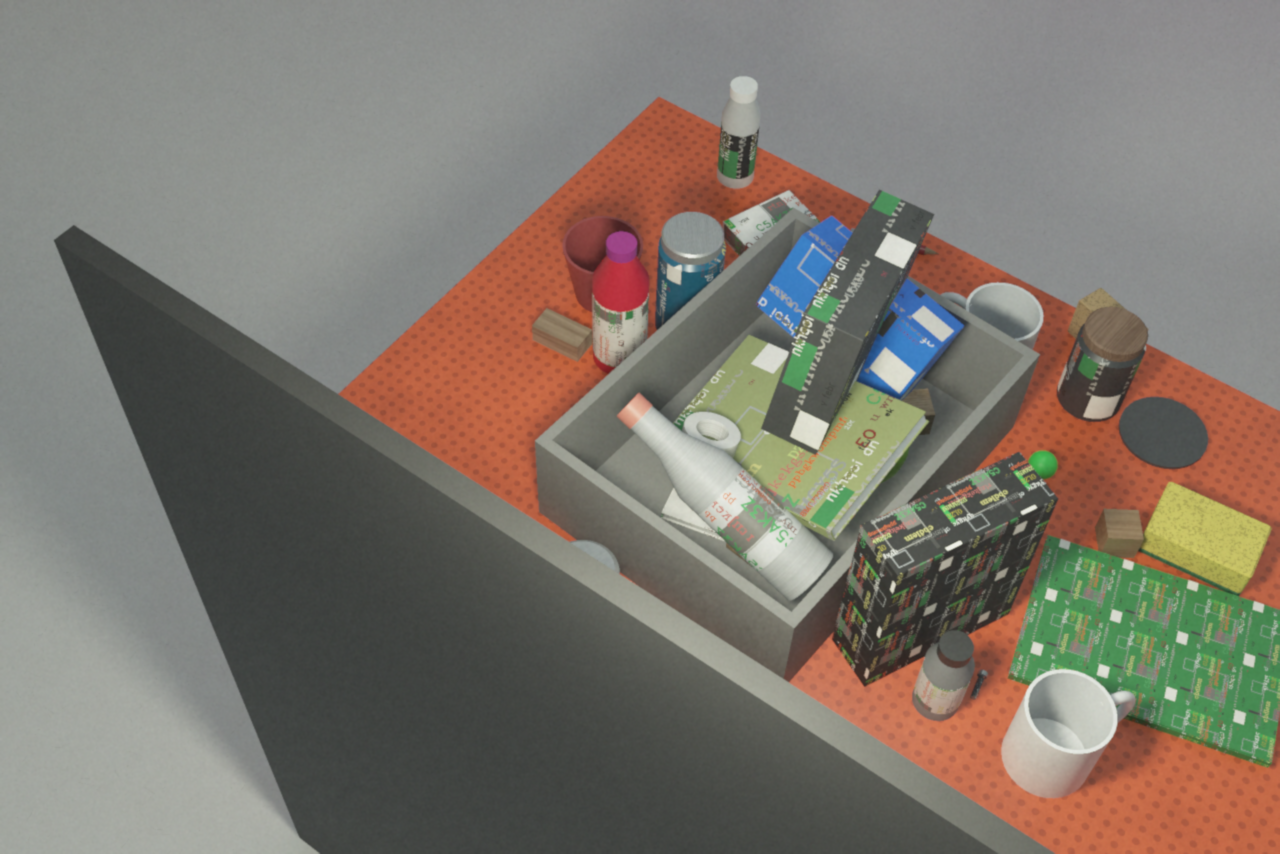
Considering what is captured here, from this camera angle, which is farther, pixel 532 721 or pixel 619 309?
pixel 619 309

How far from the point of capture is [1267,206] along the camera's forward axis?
9.523ft

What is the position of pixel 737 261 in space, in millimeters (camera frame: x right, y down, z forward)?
(99, -168, 1569)

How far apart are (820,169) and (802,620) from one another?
68.80 inches

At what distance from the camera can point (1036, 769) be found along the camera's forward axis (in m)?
1.329

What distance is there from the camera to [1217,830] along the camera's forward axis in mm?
1346

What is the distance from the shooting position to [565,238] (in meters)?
1.641

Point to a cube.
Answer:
(1119, 532)

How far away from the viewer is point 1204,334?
271.2 centimetres

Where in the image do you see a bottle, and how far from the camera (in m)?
(619, 303), 1.536 m

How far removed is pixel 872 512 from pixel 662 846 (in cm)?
43.6

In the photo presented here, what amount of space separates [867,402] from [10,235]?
1.924 meters

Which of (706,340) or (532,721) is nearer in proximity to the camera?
(532,721)

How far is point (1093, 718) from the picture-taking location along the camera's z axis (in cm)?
135.2

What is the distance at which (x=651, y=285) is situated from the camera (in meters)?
1.707

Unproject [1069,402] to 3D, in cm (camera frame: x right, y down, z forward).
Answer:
(44.4, -2.5, 159.6)

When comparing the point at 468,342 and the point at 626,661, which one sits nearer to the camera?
the point at 626,661

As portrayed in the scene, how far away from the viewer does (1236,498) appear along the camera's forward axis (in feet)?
5.100

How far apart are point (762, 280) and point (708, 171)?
0.793 ft
